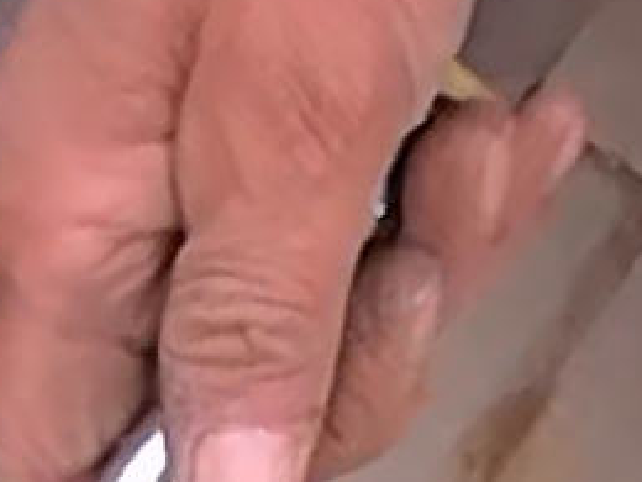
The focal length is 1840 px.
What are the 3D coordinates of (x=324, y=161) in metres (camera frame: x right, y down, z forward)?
(0.000, -0.010, 0.233)

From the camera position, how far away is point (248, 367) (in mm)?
237

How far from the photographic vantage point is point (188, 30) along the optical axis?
0.762 feet

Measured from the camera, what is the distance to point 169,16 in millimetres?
230

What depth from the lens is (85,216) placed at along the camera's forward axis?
0.772 feet

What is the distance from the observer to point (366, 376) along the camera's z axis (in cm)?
25.1

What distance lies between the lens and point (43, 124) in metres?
0.23

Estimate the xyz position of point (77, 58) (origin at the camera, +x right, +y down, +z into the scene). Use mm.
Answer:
(-31, -23, 232)

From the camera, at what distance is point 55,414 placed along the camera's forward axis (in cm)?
24.8

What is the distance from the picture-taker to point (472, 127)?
25.4 cm

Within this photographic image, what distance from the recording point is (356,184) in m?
0.24
